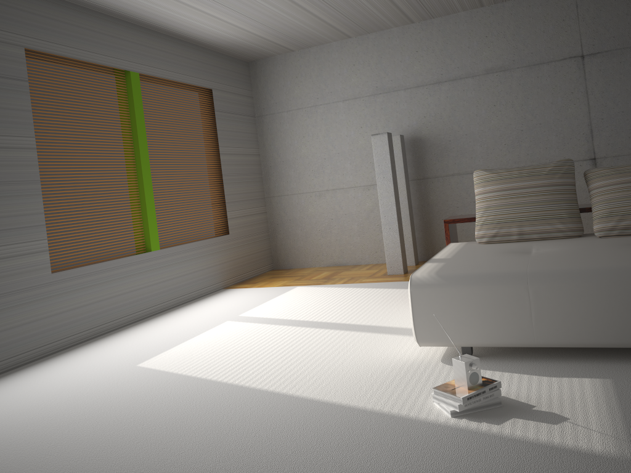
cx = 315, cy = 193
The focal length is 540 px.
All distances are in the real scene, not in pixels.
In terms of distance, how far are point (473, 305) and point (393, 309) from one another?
164cm

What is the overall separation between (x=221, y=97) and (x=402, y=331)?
178 inches

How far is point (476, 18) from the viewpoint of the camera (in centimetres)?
686

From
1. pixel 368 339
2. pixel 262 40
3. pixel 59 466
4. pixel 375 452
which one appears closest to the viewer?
pixel 375 452

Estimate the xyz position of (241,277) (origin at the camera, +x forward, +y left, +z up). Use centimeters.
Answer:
(734, 100, -114)

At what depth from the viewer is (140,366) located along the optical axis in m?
3.89

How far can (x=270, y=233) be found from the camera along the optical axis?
8.18 m

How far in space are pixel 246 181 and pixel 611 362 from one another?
5.57 m

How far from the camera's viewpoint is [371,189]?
7.52m

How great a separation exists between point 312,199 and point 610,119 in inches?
155

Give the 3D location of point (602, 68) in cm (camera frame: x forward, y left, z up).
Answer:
(633, -334, 145)

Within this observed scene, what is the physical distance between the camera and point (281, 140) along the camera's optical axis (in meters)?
8.03

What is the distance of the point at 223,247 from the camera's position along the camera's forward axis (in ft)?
23.1

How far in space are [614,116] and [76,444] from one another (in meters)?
6.26

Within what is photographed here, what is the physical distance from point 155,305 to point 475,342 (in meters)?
3.70

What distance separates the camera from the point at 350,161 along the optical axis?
25.0ft

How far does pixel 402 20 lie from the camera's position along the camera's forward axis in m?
7.00

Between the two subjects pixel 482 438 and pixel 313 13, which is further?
pixel 313 13

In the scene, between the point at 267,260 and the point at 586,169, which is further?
the point at 267,260

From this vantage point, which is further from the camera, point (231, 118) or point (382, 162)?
point (231, 118)

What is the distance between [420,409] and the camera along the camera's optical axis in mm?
2604

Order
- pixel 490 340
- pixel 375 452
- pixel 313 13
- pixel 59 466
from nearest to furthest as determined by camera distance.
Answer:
pixel 375 452 → pixel 59 466 → pixel 490 340 → pixel 313 13

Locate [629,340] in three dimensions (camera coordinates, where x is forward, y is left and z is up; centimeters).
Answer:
(284, -163, -77)
